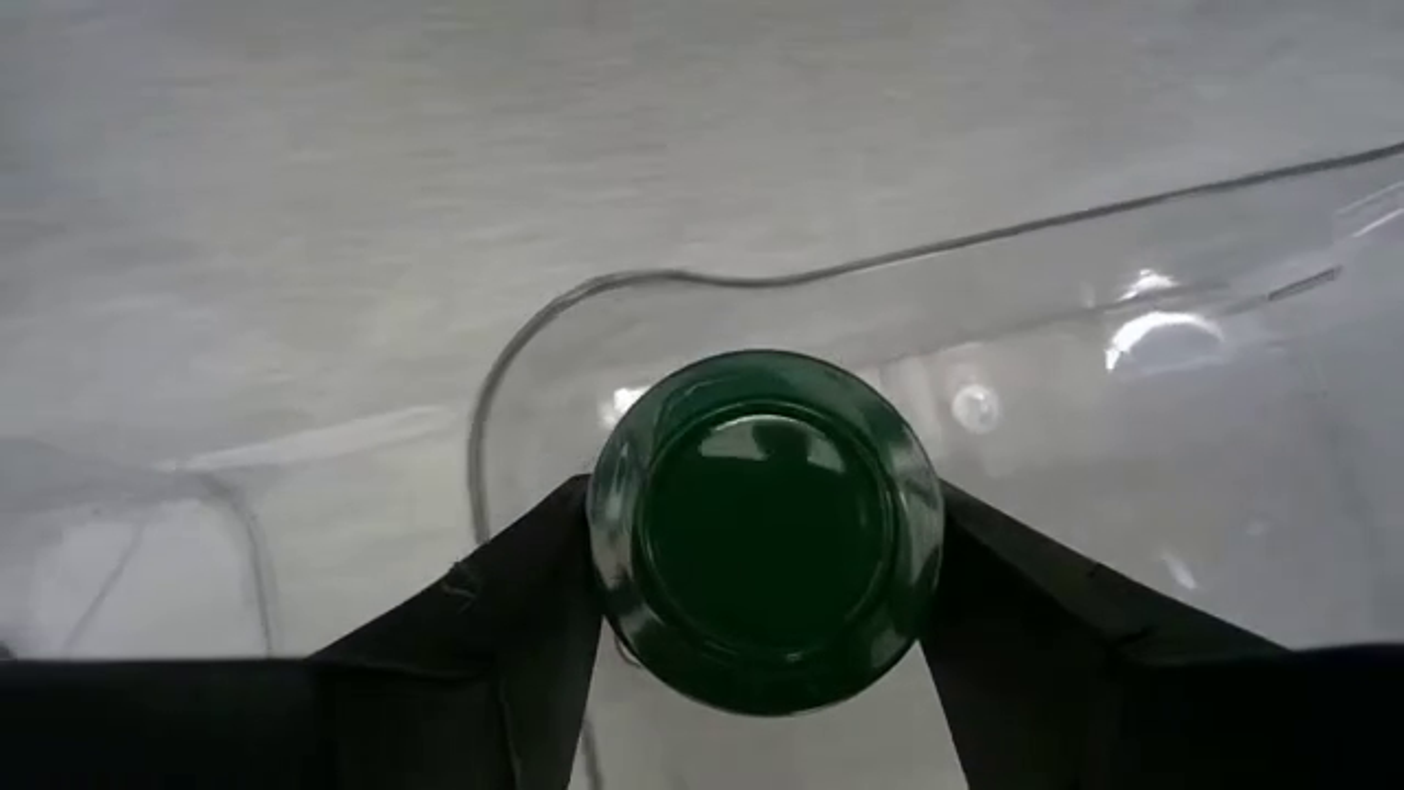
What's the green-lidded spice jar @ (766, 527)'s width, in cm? 4.3 cm.
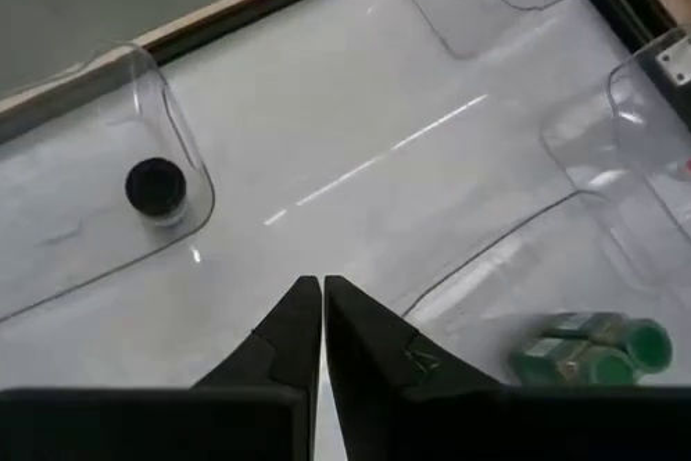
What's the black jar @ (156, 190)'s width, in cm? 4.4 cm.
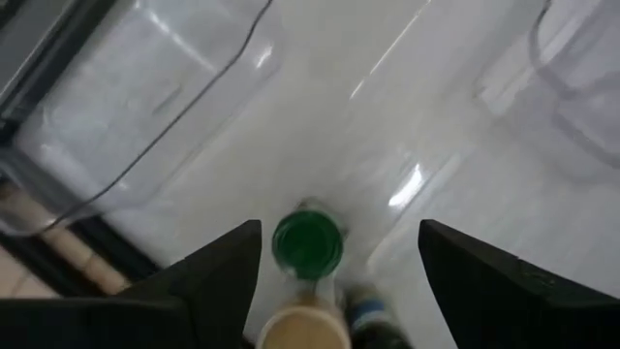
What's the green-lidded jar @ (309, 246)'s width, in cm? 4.5 cm.
